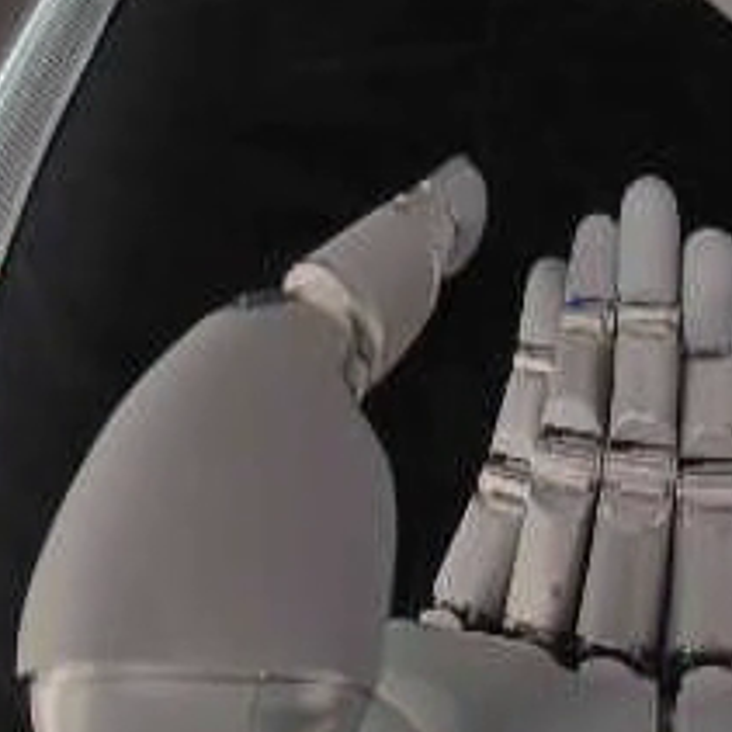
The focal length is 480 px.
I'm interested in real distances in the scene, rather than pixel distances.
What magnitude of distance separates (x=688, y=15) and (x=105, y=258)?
43.58 inches

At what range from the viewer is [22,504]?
747 mm

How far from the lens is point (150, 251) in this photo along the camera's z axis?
80.5 centimetres

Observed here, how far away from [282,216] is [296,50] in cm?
31.3

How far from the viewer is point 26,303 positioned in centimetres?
89.4

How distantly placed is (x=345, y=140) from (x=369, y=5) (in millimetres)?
272

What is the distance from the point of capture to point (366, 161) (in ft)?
2.34

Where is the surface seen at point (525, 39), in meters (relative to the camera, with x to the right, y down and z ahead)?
(0.255, -0.429, 0.682)

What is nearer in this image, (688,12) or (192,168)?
(688,12)

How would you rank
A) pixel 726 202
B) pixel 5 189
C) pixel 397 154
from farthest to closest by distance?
1. pixel 5 189
2. pixel 397 154
3. pixel 726 202

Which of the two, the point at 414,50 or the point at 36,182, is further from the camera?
the point at 36,182

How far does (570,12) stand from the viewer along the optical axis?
2.199 feet

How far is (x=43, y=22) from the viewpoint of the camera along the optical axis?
3.270ft

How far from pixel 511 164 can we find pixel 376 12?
395 millimetres

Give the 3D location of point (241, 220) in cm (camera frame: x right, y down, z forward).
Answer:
(-20.6, -19.0, 75.7)

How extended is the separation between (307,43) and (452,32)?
0.929 feet

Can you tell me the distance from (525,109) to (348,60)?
329 millimetres

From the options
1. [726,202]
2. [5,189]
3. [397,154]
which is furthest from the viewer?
[5,189]

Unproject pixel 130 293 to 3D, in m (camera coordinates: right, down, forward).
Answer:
(-0.421, -0.102, 0.794)

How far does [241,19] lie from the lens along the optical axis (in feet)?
3.03

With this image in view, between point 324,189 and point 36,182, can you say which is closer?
point 324,189

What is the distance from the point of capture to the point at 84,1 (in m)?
1.09

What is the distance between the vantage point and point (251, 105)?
32.64 inches
